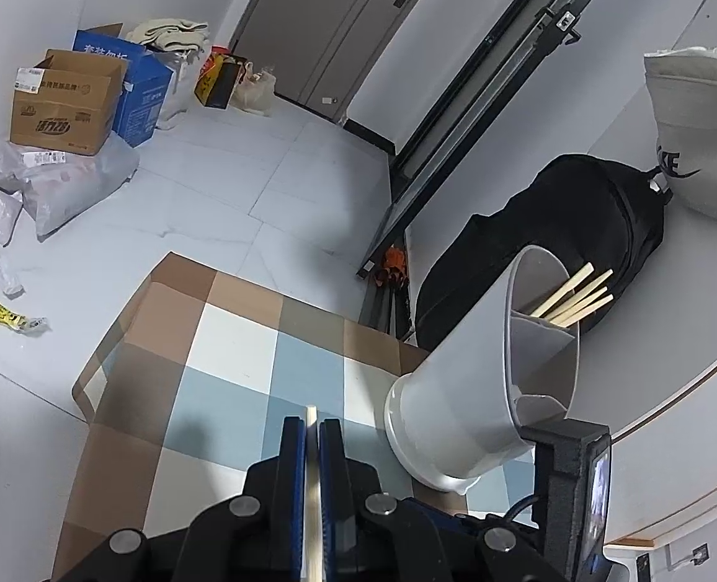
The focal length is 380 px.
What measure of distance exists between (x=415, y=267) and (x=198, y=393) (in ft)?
3.456

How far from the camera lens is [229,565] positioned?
0.174ft

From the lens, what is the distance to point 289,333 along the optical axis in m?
0.306

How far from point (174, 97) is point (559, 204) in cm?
126.2

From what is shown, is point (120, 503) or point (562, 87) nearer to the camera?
point (120, 503)

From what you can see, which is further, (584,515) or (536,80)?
(536,80)

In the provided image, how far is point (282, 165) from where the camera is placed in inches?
57.28

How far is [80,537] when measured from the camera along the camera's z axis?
0.400ft

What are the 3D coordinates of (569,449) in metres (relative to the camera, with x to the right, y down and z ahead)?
(0.092, 0.062, 0.134)

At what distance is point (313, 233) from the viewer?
122.8 centimetres

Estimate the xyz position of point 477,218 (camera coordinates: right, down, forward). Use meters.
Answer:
(0.220, -0.136, 0.676)

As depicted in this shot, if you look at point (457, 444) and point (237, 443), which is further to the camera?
point (457, 444)

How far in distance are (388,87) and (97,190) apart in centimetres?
183.8

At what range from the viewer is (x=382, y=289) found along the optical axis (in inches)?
44.82

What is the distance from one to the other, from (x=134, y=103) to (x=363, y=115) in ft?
5.256

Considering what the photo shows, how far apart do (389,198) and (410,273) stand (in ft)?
2.271

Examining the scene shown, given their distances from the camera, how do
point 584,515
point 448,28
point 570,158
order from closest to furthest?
point 584,515 → point 570,158 → point 448,28

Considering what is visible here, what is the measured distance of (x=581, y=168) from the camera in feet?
1.549

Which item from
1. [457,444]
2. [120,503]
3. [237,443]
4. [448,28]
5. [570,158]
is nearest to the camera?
[120,503]

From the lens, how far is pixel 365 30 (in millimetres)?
1857

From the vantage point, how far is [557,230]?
469 millimetres

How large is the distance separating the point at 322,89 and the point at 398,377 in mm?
2229

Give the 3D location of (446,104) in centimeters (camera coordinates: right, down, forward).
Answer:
(50.1, -102.6, 188.7)
